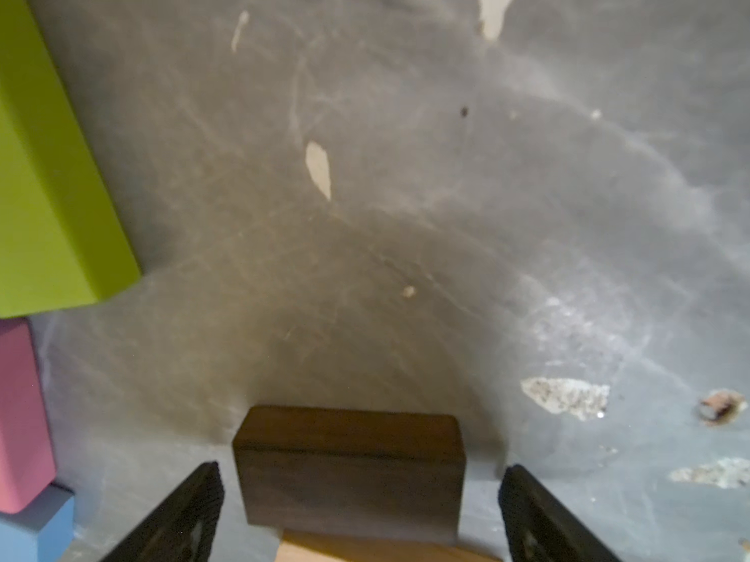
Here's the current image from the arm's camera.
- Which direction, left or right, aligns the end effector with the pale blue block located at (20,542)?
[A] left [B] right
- A
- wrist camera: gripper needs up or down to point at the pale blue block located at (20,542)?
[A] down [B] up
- A
